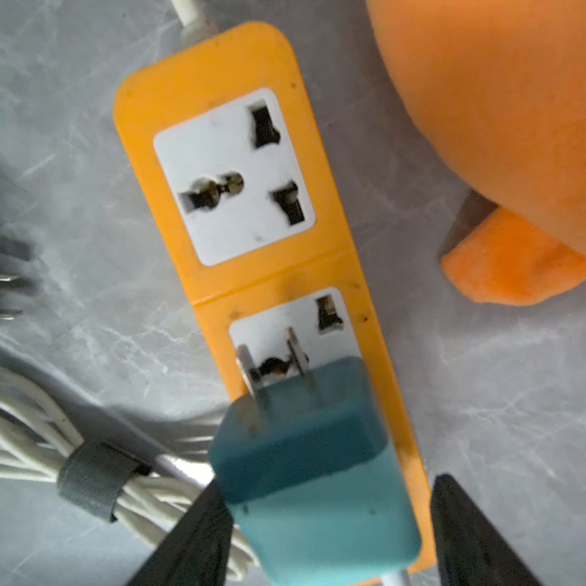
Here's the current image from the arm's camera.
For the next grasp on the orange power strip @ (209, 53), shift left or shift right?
Left.

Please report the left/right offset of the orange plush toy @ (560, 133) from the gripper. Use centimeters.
4.8 cm to the right.

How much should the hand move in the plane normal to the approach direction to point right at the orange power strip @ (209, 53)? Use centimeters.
2.9 cm to the left; 10.0 cm up.

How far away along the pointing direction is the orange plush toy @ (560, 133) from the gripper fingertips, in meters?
0.014 m.

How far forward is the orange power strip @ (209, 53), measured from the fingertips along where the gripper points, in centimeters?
3.7 cm.

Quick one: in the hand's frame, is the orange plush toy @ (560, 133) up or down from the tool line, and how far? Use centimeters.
8.5 cm up.

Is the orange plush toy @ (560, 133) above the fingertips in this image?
Yes.

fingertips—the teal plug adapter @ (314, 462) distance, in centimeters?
2.5 cm.

